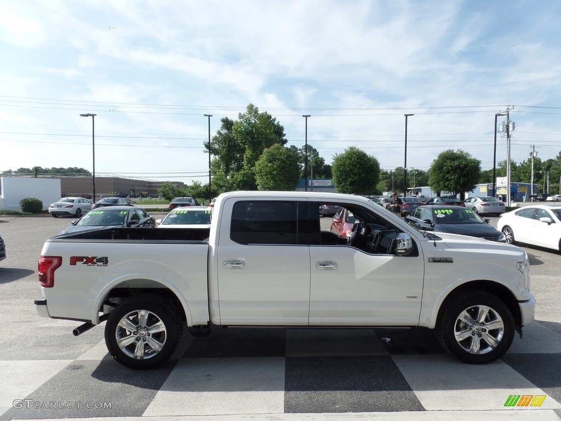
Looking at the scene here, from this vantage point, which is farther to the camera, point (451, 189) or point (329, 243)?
point (451, 189)

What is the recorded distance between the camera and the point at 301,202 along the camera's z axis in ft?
15.4

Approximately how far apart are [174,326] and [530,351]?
13.7 feet

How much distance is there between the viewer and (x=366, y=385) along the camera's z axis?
409 cm

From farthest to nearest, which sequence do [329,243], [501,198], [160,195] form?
1. [160,195]
2. [501,198]
3. [329,243]

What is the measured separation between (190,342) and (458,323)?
329cm

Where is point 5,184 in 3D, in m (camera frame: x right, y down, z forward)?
(-24.34, -2.31, 36.62)

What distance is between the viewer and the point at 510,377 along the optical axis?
4.25m

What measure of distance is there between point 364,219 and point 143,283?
295cm

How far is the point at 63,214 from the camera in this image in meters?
30.5

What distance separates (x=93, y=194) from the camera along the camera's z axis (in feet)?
122

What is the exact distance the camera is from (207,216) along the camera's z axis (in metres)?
12.7

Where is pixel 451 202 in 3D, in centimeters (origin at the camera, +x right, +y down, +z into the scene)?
(1320, -61, 3188)

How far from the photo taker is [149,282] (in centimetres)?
458

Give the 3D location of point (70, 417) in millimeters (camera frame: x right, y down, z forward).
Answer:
(-1829, 1801, 3600)

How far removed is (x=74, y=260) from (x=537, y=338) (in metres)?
5.73

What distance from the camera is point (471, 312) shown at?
4.56 m

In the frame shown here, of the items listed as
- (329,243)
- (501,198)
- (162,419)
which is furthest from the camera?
(501,198)

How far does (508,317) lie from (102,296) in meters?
4.38

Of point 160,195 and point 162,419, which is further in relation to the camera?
point 160,195

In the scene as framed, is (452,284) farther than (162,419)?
Yes

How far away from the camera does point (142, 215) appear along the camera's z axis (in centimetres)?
1497

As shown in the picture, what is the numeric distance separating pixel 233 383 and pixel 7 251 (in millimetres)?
12610
